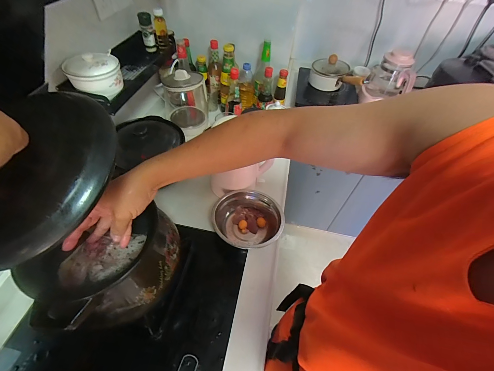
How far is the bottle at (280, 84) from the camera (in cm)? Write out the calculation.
Edges: (284, 68), (278, 101)
Physical size ≈ 14.2 cm
Size in the image = √((284 - 278)² + (101 - 68)²) = 34 px
Focal length ≈ 230 px
Distance from the camera = focal length · physical size / size in the image = 230 · 14.2 / 34 = 96.1 cm
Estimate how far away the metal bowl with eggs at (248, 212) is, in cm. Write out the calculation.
Edges: (211, 220), (285, 220)
Physical size ≈ 20.9 cm
Size in the image = 285 - 211 = 74 px
Distance from the camera = focal length · physical size / size in the image = 230 · 20.9 / 74 = 65.0 cm
